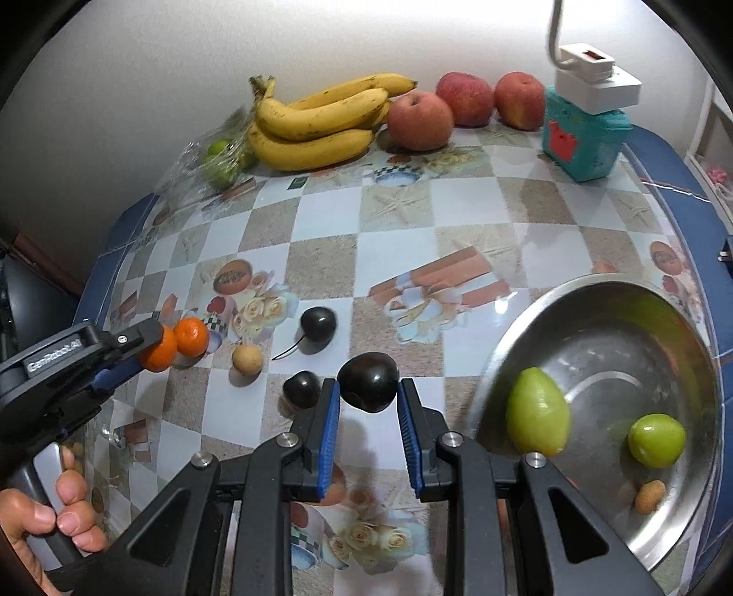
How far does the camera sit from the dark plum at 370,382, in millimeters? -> 120
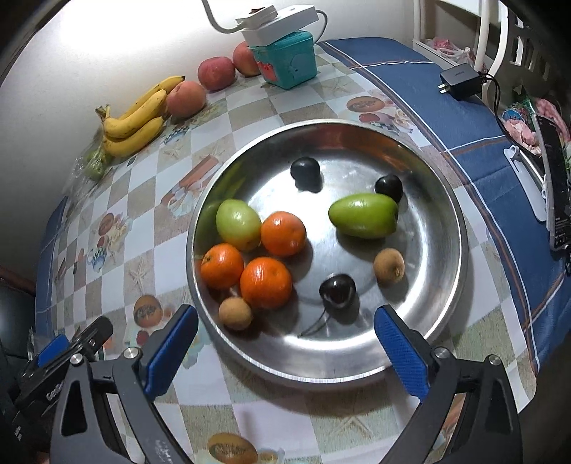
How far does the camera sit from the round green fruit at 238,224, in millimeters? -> 175
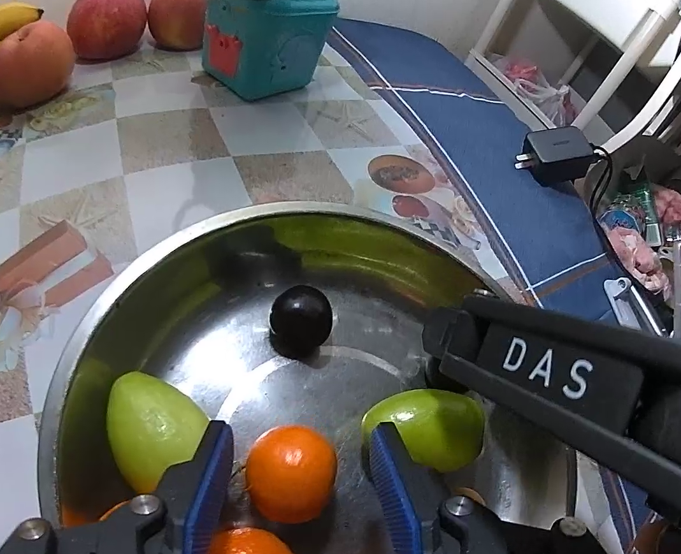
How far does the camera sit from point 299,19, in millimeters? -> 225
